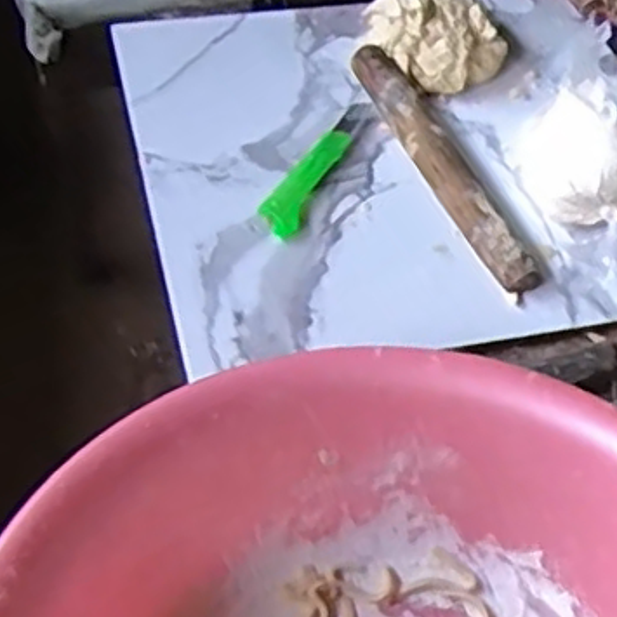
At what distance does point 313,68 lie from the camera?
0.949 m

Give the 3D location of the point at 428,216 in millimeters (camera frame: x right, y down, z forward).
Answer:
(99, -76, 803)

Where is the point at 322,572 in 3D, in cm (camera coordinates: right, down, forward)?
(0.8, 15.9, 57.2)

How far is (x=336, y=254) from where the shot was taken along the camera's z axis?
2.536 ft

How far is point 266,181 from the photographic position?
83.2 centimetres

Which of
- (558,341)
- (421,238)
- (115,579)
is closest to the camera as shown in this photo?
(115,579)

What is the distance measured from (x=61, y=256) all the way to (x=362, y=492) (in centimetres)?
137.3

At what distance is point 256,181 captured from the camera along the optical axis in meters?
0.829

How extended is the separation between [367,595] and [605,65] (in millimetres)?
637

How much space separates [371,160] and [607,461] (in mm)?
405

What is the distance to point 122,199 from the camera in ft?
5.748

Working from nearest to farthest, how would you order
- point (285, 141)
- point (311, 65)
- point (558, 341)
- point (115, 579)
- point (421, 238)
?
point (115, 579), point (558, 341), point (421, 238), point (285, 141), point (311, 65)

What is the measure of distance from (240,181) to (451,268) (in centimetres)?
19.6

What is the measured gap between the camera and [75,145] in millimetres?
1674

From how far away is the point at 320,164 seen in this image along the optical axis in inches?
33.03

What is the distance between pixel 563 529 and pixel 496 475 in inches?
1.95

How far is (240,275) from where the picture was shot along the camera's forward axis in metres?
0.743

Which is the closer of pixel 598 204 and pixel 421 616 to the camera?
pixel 421 616

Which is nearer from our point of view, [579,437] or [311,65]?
[579,437]

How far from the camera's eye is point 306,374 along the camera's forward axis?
0.548 m

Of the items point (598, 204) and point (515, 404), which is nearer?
point (515, 404)

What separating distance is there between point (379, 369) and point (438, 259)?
244mm

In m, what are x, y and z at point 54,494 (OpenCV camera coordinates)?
(-0.127, 0.093, 0.480)
